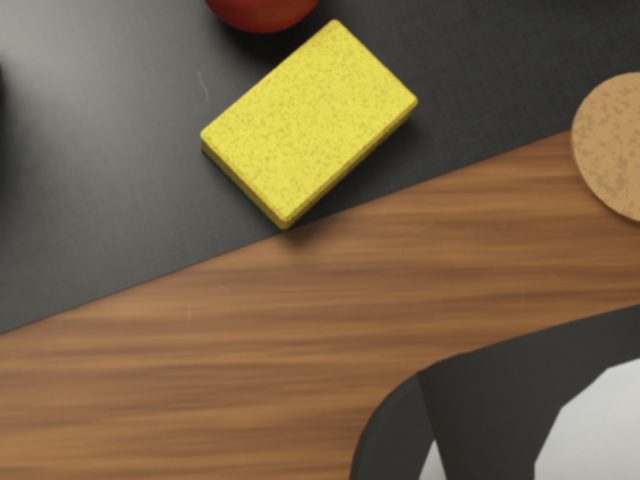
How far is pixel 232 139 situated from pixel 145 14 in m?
0.092

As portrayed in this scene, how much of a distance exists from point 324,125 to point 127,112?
0.332 ft

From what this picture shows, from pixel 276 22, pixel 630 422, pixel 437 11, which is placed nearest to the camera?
pixel 630 422

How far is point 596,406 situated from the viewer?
27.4 cm

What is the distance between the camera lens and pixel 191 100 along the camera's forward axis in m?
0.510

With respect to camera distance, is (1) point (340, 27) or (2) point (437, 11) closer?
(1) point (340, 27)

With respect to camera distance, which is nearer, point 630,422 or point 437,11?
point 630,422

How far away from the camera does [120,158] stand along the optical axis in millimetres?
498

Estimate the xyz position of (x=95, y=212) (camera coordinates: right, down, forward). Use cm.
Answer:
(-11.0, -1.4, 49.0)

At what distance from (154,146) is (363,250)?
0.386 feet

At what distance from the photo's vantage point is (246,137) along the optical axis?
483 mm

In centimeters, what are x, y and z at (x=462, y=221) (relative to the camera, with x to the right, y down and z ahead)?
(7.3, -0.9, 51.2)

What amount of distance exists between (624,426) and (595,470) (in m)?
0.017

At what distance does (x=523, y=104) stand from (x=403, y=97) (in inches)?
2.95

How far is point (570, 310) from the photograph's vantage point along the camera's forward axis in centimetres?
50.6

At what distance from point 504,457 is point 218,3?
0.907ft

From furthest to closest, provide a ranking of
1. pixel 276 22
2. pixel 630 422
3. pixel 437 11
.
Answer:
pixel 437 11
pixel 276 22
pixel 630 422

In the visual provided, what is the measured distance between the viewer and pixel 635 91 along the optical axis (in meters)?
0.536

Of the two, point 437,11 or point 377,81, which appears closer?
point 377,81

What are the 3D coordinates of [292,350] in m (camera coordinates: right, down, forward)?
(-0.013, 0.054, 0.485)

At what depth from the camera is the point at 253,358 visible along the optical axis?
1.581 ft

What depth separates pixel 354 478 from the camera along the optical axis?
451 millimetres

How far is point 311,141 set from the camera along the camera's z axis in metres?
0.486
